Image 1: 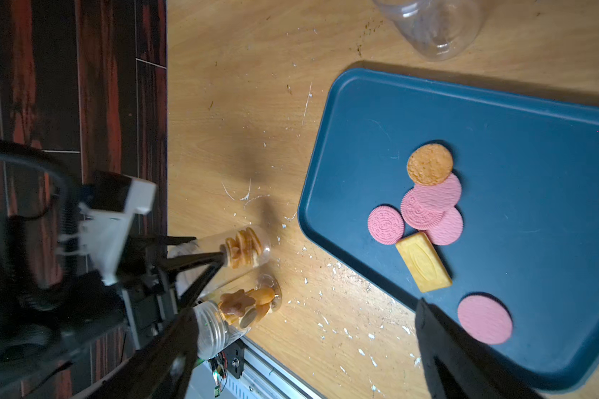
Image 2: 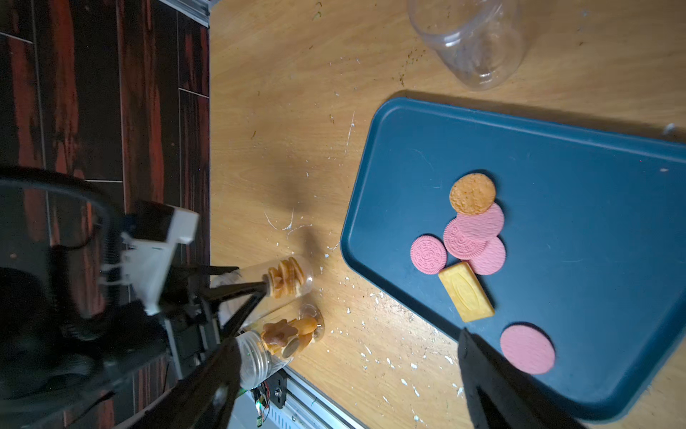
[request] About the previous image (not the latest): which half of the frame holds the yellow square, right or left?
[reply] right
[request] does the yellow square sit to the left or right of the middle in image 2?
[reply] right
